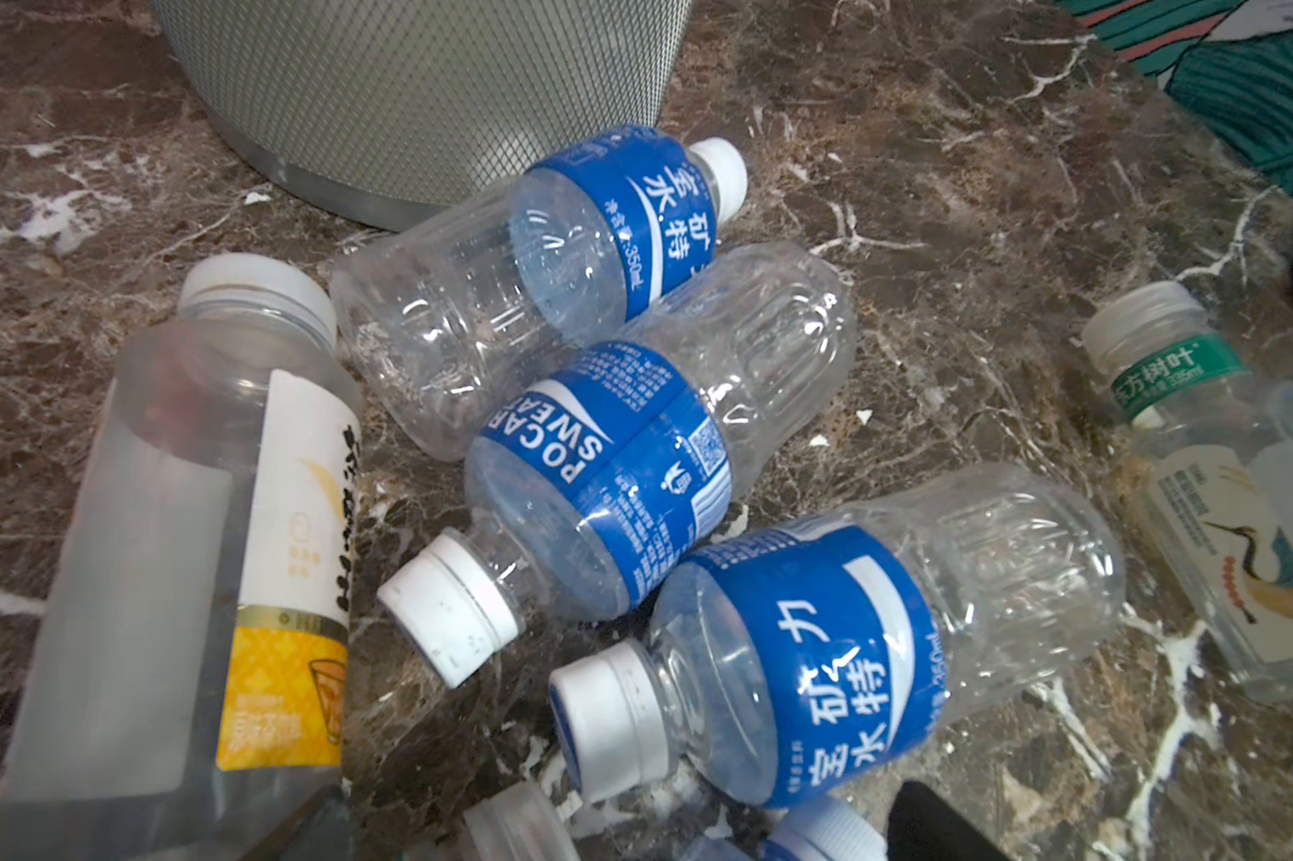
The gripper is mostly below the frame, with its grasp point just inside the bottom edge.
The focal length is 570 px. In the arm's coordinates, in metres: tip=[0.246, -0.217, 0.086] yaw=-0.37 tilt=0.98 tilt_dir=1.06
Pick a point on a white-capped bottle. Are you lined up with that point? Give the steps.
White-capped bottle: at (470, 302)
Spot straight below the gripper: (579, 817)
Offset right in the image ≈ -0.035 m
Offset up in the image ≈ 0.116 m
Image right, in the arm's axes = (cos(yaw), sin(yaw)) = (cos(-0.37), sin(-0.37)) = (0.932, -0.362)
Image up, in the arm's axes = (-sin(yaw), cos(yaw)) = (0.362, 0.932)
Move = offset right * image right + offset up * image up = -0.035 * (0.932, -0.362) + 0.116 * (0.362, 0.932) = (0.009, 0.121) m
Target = tip + move = (0.246, -0.217) + (0.009, 0.121) = (0.255, -0.096) m
Length of the move = sqrt(0.009^2 + 0.121^2) = 0.121 m
Lined up (within 0.02 m)? 0.121 >= 0.02, so no
